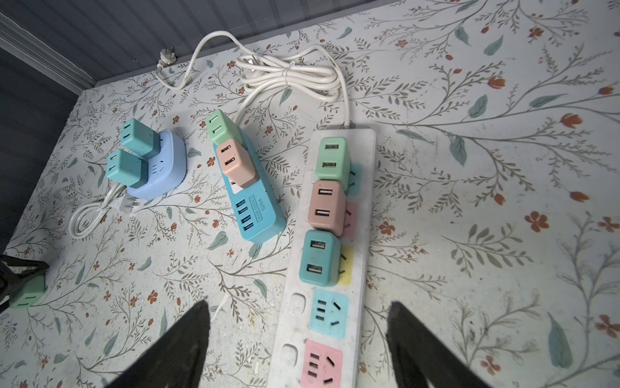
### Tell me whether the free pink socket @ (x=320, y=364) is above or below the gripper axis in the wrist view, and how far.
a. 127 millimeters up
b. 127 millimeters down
b. 127 millimeters down

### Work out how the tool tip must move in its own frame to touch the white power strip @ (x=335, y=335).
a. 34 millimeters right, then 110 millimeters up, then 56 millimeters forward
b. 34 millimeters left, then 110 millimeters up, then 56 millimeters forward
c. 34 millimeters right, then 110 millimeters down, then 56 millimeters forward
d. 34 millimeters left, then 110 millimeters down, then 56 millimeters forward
c. 34 millimeters right, then 110 millimeters down, then 56 millimeters forward

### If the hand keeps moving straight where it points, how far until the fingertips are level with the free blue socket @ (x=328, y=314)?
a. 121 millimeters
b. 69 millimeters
b. 69 millimeters

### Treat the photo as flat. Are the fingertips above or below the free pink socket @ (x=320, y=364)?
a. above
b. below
a. above

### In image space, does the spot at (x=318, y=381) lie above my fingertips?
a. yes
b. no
b. no

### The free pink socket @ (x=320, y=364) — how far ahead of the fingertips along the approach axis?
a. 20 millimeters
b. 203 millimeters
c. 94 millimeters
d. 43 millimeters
d. 43 millimeters

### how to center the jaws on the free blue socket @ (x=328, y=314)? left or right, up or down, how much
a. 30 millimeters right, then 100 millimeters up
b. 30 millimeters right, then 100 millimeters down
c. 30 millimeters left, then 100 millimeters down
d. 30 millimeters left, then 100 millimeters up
b. 30 millimeters right, then 100 millimeters down

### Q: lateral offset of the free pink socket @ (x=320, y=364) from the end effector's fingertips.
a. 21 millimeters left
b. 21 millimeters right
b. 21 millimeters right

